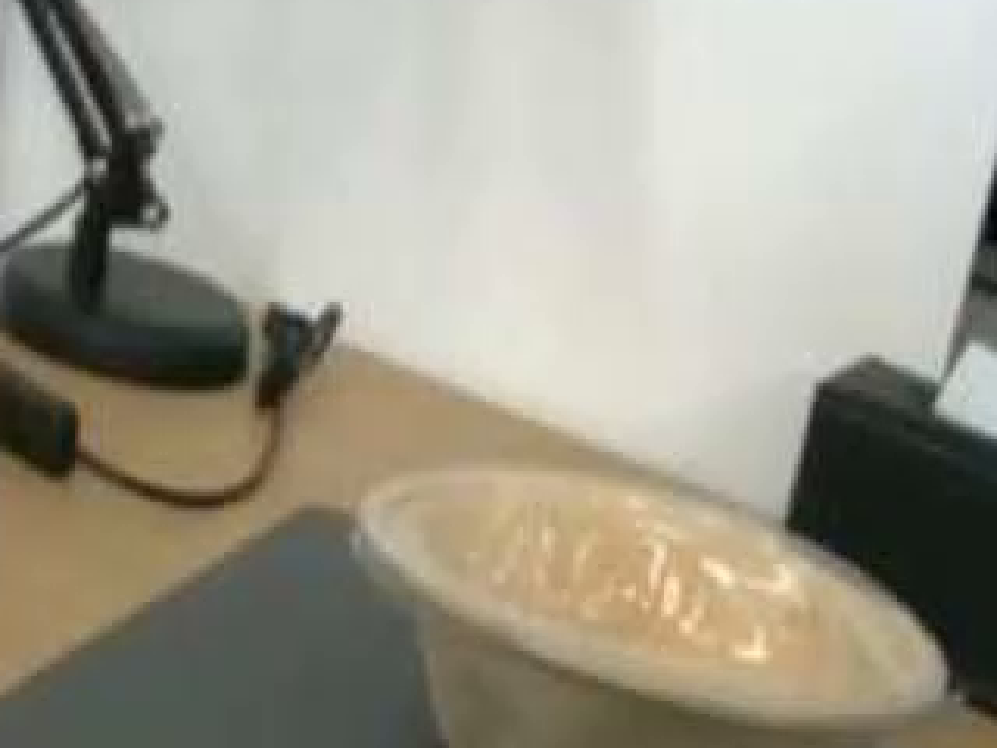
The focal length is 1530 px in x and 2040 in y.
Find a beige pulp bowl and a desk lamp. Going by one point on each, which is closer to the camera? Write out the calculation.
Beige pulp bowl: at (568, 702), depth ≈ 49.3 cm
Desk lamp: at (110, 313), depth ≈ 83.4 cm
Comparison: 49.3 < 83.4
Answer: beige pulp bowl
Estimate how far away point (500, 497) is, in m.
0.59
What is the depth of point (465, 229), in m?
0.99
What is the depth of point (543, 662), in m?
0.48
